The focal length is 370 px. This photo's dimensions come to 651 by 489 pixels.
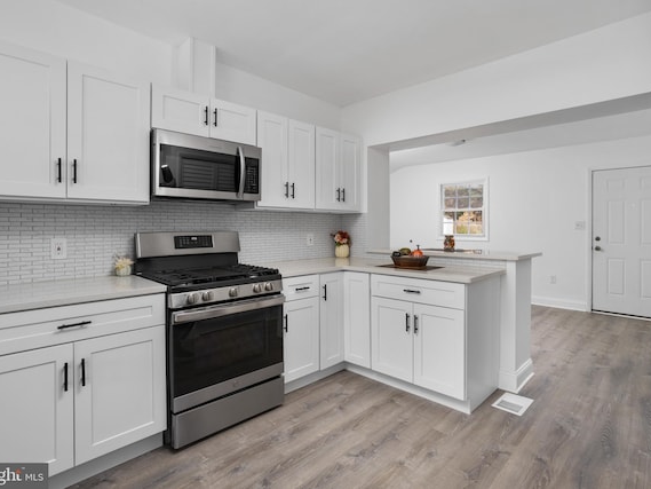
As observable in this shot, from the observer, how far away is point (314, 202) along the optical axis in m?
3.31

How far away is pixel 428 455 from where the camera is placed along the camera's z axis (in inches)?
79.1

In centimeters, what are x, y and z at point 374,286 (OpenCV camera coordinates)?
(39, 33, 290)

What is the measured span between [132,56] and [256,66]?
94 cm

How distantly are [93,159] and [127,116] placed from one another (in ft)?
1.08

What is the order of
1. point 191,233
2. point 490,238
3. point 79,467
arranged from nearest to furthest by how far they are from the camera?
point 79,467 → point 191,233 → point 490,238

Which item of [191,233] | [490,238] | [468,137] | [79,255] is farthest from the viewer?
[490,238]

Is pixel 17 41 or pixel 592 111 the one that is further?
pixel 592 111

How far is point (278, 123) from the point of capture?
299 cm

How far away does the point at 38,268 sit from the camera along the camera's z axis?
2.19 meters

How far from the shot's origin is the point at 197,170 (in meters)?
2.46

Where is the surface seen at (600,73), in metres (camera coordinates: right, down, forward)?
(1.82, -1.13, 2.40)

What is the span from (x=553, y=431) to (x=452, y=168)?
528cm

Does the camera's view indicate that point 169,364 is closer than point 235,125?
Yes

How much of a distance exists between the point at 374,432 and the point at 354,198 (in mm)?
2192

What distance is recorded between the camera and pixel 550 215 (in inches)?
218

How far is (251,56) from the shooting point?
2.92m

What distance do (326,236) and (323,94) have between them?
1.43m

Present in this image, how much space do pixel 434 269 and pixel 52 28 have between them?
2944mm

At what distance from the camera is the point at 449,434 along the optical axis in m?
2.20

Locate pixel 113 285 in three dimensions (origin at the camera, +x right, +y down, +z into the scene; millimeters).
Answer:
(-1159, 226, 2062)

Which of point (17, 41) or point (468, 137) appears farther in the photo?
point (468, 137)

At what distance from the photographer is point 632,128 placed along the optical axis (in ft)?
14.3
